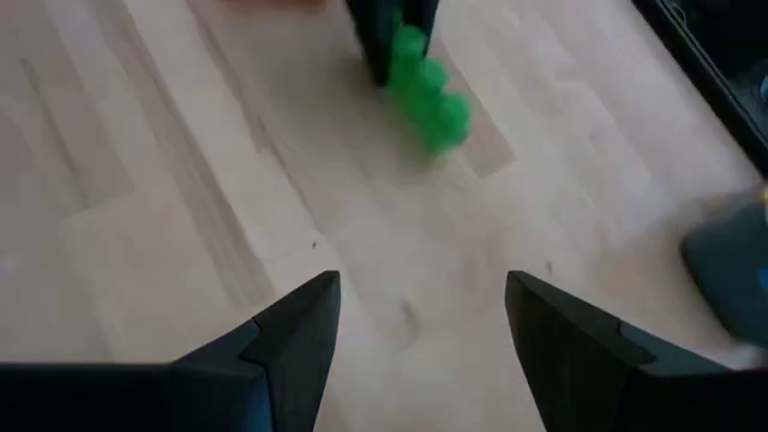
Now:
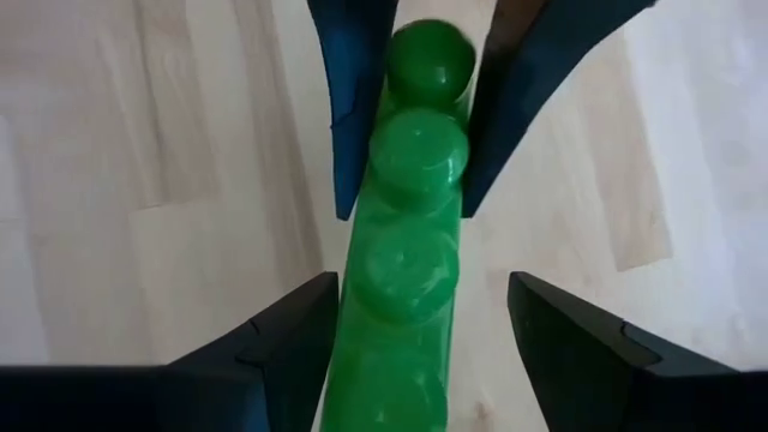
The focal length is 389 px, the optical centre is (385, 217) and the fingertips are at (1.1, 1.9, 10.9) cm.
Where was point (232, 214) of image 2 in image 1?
[151, 205]
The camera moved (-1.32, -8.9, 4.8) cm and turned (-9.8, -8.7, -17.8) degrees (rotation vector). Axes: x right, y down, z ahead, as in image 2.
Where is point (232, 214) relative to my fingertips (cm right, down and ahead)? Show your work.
Same point in image 1: (151, 205)
Lens distortion: small
Corrected for the turn = (151, 205) rotated by (9.8, 8.7, 17.8) degrees = (242, 82)
Parallax in y = 82 - 214 = -132 px
Pixels from centre = 82 - 217 = -135 px
Depth = (focal length * move down - pixels from centre * move ahead) / parallax = (389 * (-8.9) - (-135) * 4.8) / (-132) = (-3462.1 - (-648)) / (-132) = -2814.1 / (-132) = 21.3 cm
Right of the camera = (x - centre x) * depth / focal length = (232 - 385) * 21.3 / 389 = -8.4 cm
Down from the camera = (y - centre y) * depth / focal length = (214 - 217) * 21.3 / 389 = -0.2 cm
Offset = (right, down, depth) - fingertips = (-8.4, -0.2, 21.3) - (1.1, 1.9, 10.9) = (-9.5, -2.1, 10.4) cm
Between the fingers? no
